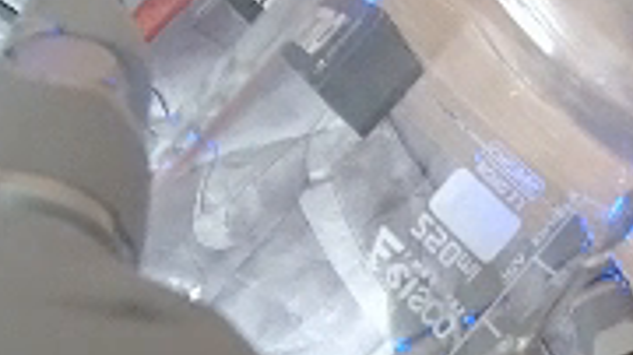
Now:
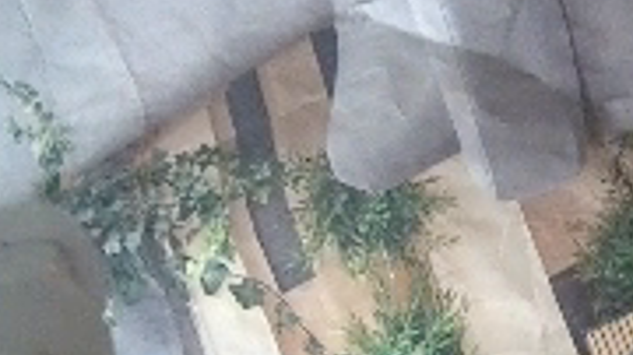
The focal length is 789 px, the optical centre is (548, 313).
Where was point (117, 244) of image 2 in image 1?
out of view
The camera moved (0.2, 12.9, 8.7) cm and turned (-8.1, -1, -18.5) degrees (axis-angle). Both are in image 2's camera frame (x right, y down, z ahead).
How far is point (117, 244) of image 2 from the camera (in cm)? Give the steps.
Same point in image 1: out of view, so can't triangulate
Estimated depth ≈ 60.0 cm
